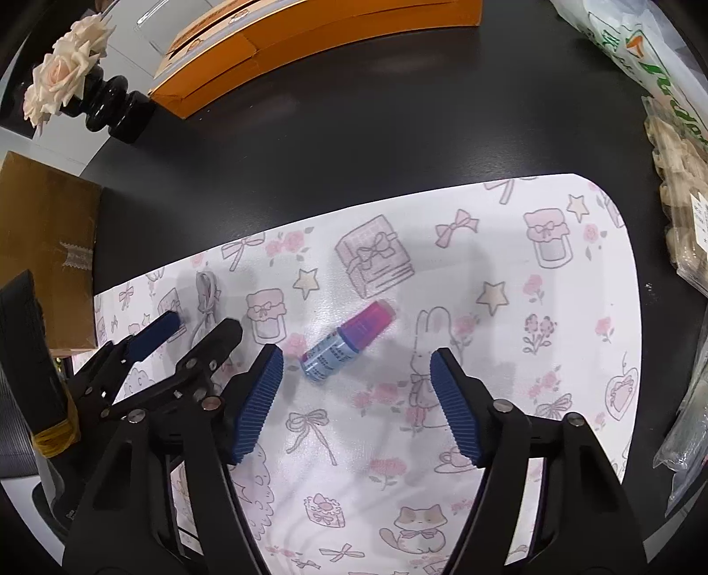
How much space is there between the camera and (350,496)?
5.78 inches

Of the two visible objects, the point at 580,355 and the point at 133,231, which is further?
the point at 133,231

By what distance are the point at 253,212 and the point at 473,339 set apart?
170 millimetres

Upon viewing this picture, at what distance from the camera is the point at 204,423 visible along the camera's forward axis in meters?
0.061

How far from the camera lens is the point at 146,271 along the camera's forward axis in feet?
0.714

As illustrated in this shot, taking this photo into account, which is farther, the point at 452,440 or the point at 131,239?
the point at 131,239

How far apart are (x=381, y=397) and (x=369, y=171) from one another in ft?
0.461

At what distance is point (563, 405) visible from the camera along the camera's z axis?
11.9 cm

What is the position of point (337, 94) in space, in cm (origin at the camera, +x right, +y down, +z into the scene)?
(-1.4, -14.6, 18.0)

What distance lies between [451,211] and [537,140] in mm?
89

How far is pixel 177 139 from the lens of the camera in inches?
9.08

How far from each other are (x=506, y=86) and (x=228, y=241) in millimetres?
249

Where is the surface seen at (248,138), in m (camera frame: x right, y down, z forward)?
(-0.091, -0.120, 0.198)

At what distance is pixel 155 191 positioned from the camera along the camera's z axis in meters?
0.228

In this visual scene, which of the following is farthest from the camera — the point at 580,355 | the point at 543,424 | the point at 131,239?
the point at 131,239

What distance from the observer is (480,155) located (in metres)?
0.148

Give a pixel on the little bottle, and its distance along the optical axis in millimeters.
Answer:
(348,345), 141 millimeters

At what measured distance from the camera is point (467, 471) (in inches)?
5.13
